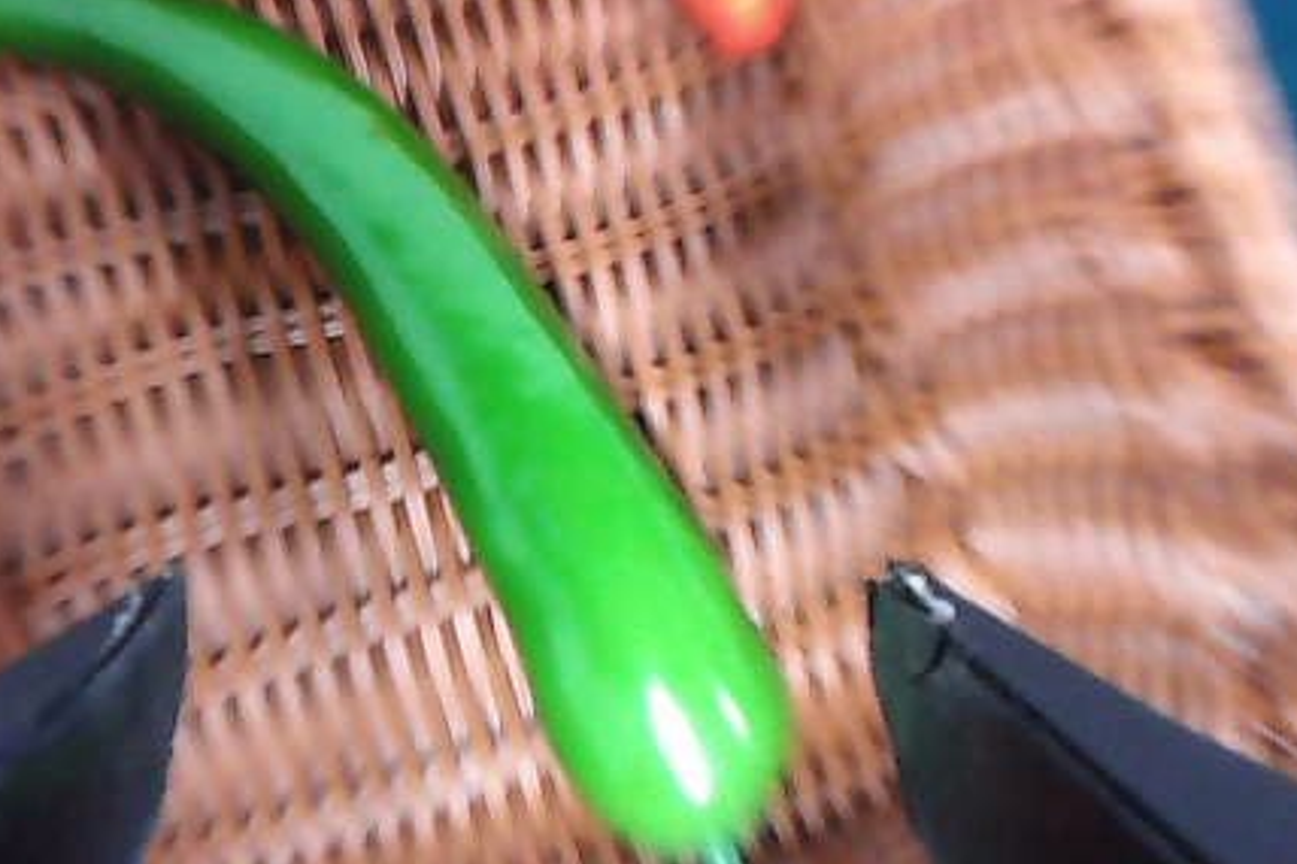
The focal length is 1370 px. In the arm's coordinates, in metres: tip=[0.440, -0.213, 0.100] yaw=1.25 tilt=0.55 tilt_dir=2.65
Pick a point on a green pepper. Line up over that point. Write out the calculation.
Green pepper: pixel (450, 350)
Where the gripper would land: (500, 607)
Offset right in the picture ≈ -0.007 m
Offset up in the picture ≈ 0.033 m
Picture right, in the arm's axes = (cos(yaw), sin(yaw)) = (cos(1.25), sin(1.25)) = (0.315, 0.949)
Picture up, in the arm's axes = (-sin(yaw), cos(yaw)) = (-0.949, 0.315)
Move = offset right × picture right + offset up × picture up = -0.007 × (0.315, 0.949) + 0.033 × (-0.949, 0.315) = (-0.034, 0.004) m
Target = tip + move = (0.440, -0.213) + (-0.034, 0.004) = (0.406, -0.209) m
Length of the move = √((-0.034)² + 0.004²) = 0.034 m
Lined up before the move (within 0.02 m)? 0.034 ≥ 0.02, so no
